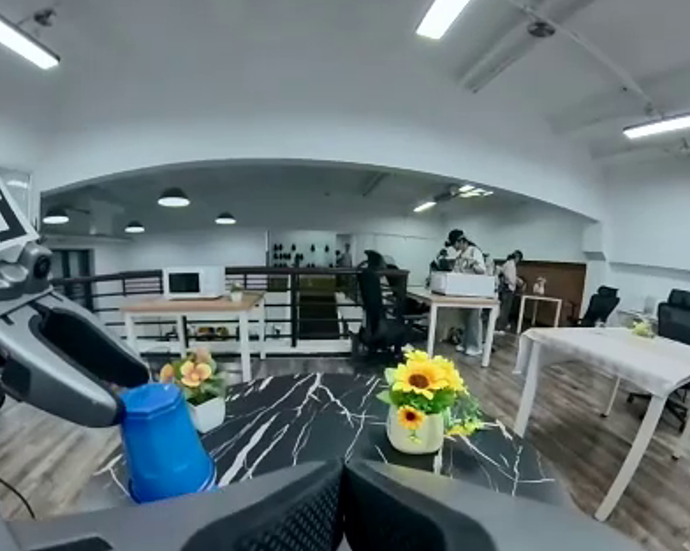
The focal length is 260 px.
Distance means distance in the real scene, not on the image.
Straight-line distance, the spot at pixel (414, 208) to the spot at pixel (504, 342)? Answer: 3408 mm.
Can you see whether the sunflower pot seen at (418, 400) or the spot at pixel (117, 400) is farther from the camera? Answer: The sunflower pot seen at (418, 400).
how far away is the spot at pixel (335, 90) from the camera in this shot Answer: 2803 mm.
